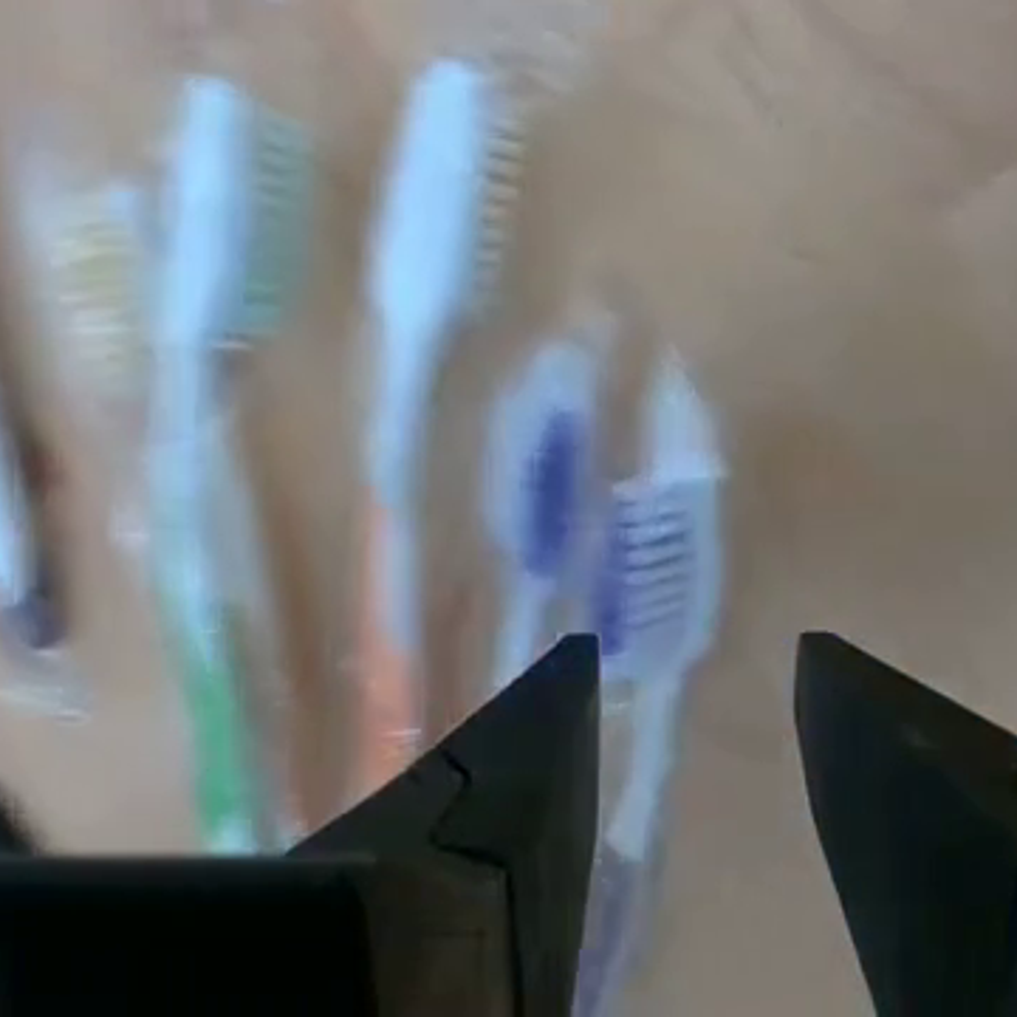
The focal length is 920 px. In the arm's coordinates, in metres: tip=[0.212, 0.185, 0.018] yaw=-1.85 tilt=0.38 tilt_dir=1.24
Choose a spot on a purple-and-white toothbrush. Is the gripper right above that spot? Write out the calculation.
Purple-and-white toothbrush: at (665, 580)
Spot straight below the gripper: (740, 593)
Error right in the picture ~ -0.011 m
Error up in the picture ~ 0.001 m
Picture right, in the arm's axes = (cos(yaw), sin(yaw)) = (cos(-1.85), sin(-1.85)) = (-0.276, -0.961)
Picture up, in the arm's axes = (-sin(yaw), cos(yaw)) = (0.961, -0.276)
Move = error right * picture right + error up * picture up = -0.011 * (-0.276, -0.961) + 0.001 * (0.961, -0.276) = (0.004, 0.010) m
New position = tip + move = (0.212, 0.185) + (0.004, 0.010) = (0.216, 0.195) m
Length of the move = sqrt(0.004**2 + 0.010**2) = 0.011 m
Lined up (within 0.02 m)? 0.011 < 0.02, so yes
